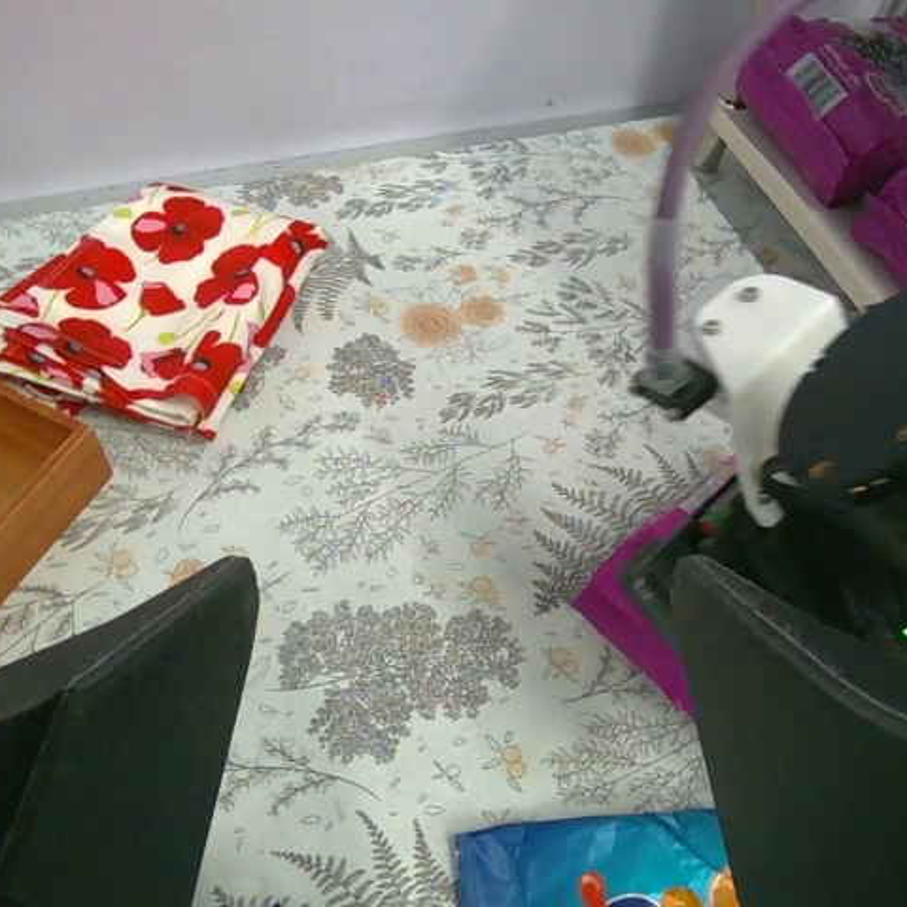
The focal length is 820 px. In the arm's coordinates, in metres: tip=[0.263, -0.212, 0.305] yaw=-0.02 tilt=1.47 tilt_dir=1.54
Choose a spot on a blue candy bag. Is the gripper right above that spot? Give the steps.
Blue candy bag: at (656, 851)
Where the gripper would land: (392, 841)
Offset right in the image ≈ 0.125 m
Offset up in the image ≈ -0.004 m
Image right, in the arm's axes = (cos(yaw), sin(yaw)) = (cos(-0.02), sin(-0.02)) = (1.000, -0.020)
Image up, in the arm's axes = (-sin(yaw), cos(yaw)) = (0.020, 1.000)
Move = offset right * image right + offset up * image up = 0.125 * (1.000, -0.020) + (-0.004) * (0.020, 1.000) = (0.125, -0.007) m
Target = tip + move = (0.263, -0.212) + (0.125, -0.007) = (0.388, -0.219) m
Length of the move = sqrt(0.125^2 + (-0.007)^2) = 0.125 m
Lined up (within 0.02 m)? 0.125 >= 0.02, so no
